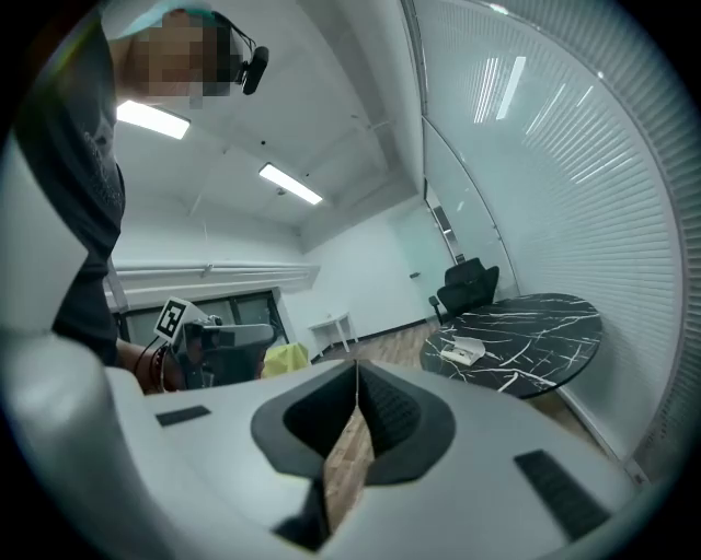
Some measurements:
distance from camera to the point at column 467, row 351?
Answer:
Depth: 0.52m.
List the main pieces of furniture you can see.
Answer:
Dark round table, black chair, small white table
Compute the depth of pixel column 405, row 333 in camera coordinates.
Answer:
That's 3.10m.
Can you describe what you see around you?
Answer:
A person wearing a dark shirt and a head-mounted device stands on the left, with a handheld device bearing a black-and-white marker near their hand. On the right, a dark round table with white veining stands by a glass partition, with a black chair behind it. The room has white walls and bright ceiling lights.
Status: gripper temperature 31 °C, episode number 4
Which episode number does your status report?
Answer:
My status reports episode number 4.
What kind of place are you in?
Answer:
An office-like indoor room
